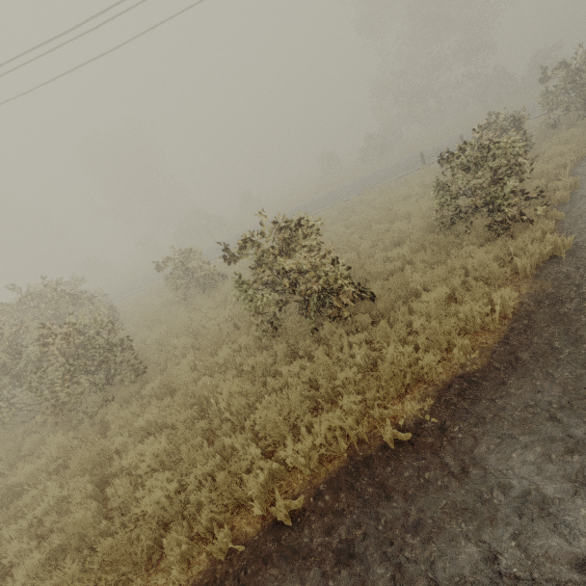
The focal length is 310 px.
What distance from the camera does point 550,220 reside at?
7767mm

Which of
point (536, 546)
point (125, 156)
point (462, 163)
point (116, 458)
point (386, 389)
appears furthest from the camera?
point (125, 156)

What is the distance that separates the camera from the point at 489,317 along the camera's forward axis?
17.3 feet

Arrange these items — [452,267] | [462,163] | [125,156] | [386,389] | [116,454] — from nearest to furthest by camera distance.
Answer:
[386,389] < [116,454] < [452,267] < [462,163] < [125,156]

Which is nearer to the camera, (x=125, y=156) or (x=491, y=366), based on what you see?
(x=491, y=366)

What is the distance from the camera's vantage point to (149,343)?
11.5 meters

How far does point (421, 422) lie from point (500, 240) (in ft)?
16.6

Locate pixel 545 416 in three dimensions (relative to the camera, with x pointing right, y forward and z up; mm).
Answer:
(3048, 3792, -1496)

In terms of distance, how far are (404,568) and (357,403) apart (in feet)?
6.48

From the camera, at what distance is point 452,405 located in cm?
438

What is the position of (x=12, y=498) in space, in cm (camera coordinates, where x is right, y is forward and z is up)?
(-571, 620, -417)

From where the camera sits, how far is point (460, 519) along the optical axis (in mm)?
3234

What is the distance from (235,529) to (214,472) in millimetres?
938

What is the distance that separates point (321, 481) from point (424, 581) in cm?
150

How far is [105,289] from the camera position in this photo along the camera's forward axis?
30.3 meters

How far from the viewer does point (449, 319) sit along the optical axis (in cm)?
528

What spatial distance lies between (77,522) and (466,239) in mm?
9545

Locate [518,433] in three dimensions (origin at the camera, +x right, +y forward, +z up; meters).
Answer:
(2.69, 3.75, -1.68)

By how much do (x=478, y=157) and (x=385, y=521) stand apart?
791cm

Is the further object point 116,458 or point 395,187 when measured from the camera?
point 395,187

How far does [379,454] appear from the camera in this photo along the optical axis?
13.7 feet
